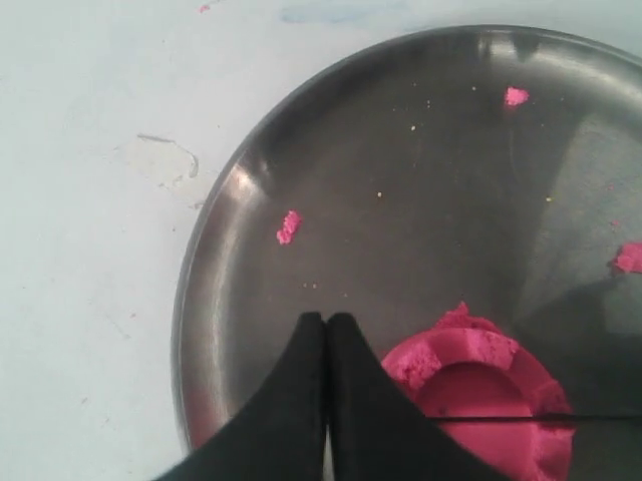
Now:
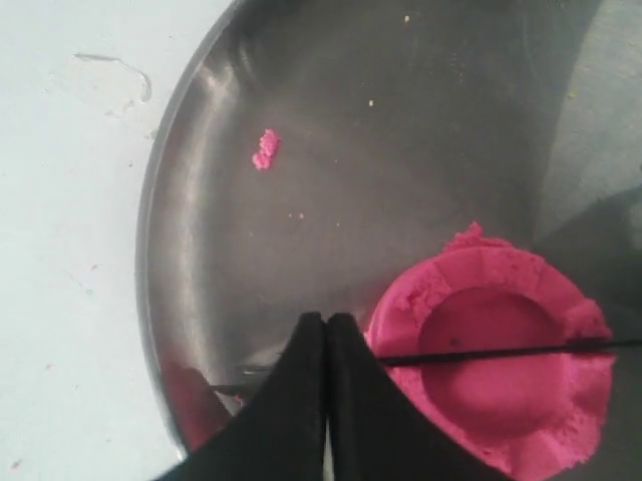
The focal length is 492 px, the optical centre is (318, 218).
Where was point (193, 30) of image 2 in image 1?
[236, 123]
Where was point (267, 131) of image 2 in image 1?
[290, 212]
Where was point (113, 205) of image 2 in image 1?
[156, 265]
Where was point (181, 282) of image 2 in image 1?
[209, 335]
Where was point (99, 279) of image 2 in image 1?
[138, 327]
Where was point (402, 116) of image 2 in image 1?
[405, 207]
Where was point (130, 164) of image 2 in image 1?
[174, 231]
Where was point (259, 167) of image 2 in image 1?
[281, 242]
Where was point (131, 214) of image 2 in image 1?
[171, 273]
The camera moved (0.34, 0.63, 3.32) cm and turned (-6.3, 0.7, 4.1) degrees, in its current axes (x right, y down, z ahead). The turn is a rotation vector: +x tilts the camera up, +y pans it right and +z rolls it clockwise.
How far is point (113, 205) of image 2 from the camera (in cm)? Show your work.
Same point in image 1: (156, 265)
Lens distortion: small
Without the rotation = (156, 265) rotated by (6.3, -0.7, -4.1) degrees = (152, 223)
Shift in x = 152 - 113 = 39 px
Pixels from centre = 152 - 318 = -166 px
Depth = (focal length · move right - pixels from centre · move ahead) / shift = (492 · 0.34 - (-166) · 3.32) / 39 = (167.28 - (-551.12)) / 39 = 718.4 / 39 = 18.4 cm
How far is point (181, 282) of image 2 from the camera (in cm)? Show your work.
Same point in image 1: (209, 335)
Lens distortion: small
Without the rotation = (209, 335) rotated by (6.3, -0.7, -4.1) degrees = (212, 287)
Shift in x = 212 - 181 = 31 px
Pixels from centre = 212 - 318 = -106 px
Depth = (focal length · move right - pixels from centre · move ahead) / shift = (492 · 0.34 - (-106) · 3.32) / 31 = (167.28 - (-351.92)) / 31 = 519.2 / 31 = 16.7 cm
